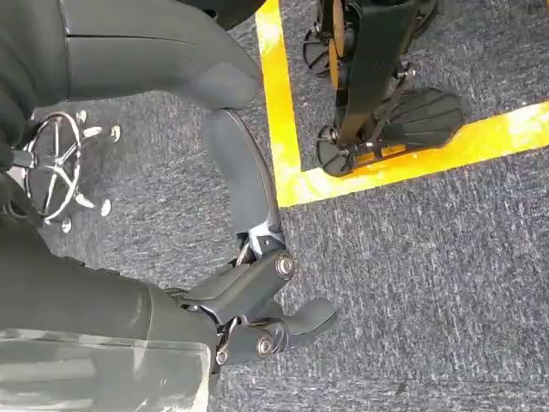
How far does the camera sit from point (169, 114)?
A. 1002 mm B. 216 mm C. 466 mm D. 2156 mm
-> A
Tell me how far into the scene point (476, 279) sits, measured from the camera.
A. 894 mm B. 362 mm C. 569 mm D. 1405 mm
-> C
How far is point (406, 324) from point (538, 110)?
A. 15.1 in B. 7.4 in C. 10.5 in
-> A
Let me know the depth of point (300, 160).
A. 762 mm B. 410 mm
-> A
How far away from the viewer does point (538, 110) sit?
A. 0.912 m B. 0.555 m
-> B
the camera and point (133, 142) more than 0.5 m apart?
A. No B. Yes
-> B
